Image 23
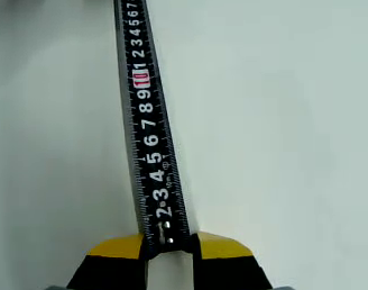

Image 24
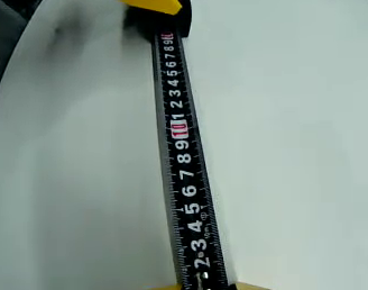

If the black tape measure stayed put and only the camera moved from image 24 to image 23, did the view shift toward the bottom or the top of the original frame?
the bottom
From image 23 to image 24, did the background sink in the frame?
yes
